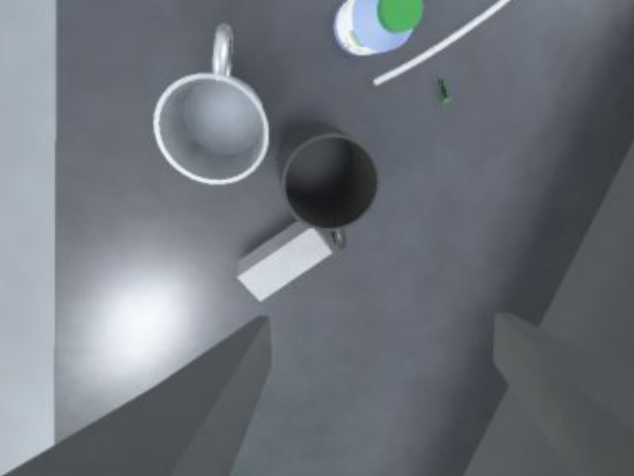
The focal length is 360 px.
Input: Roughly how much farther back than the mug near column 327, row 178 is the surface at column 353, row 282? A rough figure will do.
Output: by 7 centimeters
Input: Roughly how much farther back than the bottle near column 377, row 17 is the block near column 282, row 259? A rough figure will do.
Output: by 14 centimeters
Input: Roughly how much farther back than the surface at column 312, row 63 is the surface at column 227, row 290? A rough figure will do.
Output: by 9 centimeters
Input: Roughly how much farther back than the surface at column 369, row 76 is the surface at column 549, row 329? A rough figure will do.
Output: by 28 centimeters
